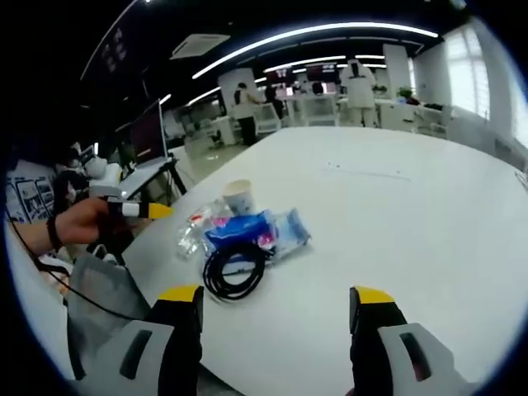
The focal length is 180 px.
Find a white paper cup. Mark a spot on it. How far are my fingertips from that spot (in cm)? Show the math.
Where the fingertips would meet: pixel (286, 277), depth ≈ 12.8 cm
White paper cup: pixel (237, 195), depth ≈ 35.4 cm
Ahead = object depth - fingertip depth = 35.4 - 12.8 = 22.6 cm
Right of the fingertips ≈ -8.3 cm
Down from the fingertips ≈ -7.6 cm
Total distance = √(ahead² + right² + down²) = √(22.6² + (-8.3)² + (-7.6)²) = 25.2 cm
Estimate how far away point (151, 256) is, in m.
0.37
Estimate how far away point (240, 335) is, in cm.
19.6
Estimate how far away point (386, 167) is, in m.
0.47
